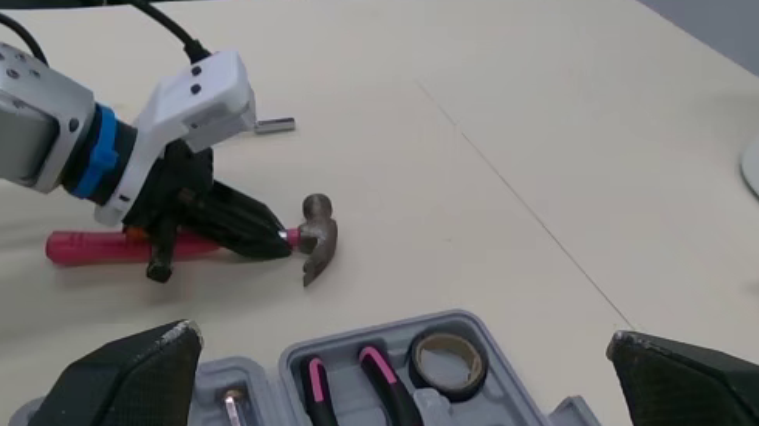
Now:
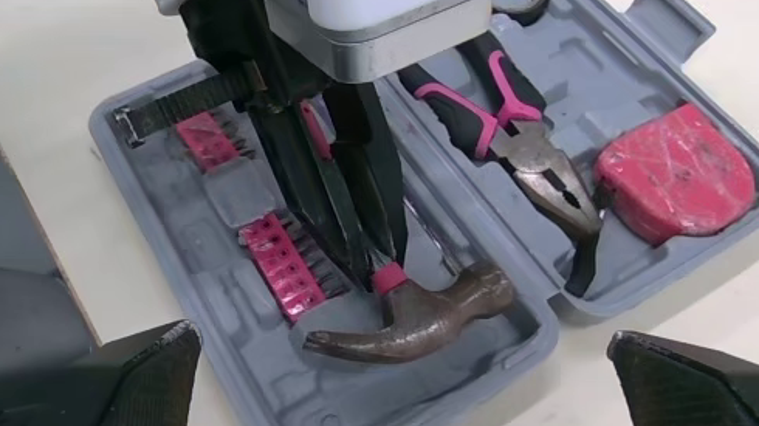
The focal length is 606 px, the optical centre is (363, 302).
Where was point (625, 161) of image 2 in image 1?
out of view
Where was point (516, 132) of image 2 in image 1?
out of view
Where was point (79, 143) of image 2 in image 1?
[6, 425]
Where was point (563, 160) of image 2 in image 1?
out of view
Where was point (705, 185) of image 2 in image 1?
out of view
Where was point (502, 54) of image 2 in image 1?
out of view
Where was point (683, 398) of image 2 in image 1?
on the gripper
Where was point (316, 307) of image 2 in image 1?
out of view
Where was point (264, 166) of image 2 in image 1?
out of view
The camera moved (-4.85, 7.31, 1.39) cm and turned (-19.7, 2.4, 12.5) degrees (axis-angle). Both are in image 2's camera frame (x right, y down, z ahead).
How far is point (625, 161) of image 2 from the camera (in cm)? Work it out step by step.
Same point in image 1: out of view, so can't triangulate
Depth ≈ 25.7 cm
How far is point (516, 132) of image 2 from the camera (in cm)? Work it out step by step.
Same point in image 1: out of view, so can't triangulate
Depth ≈ 27.0 cm
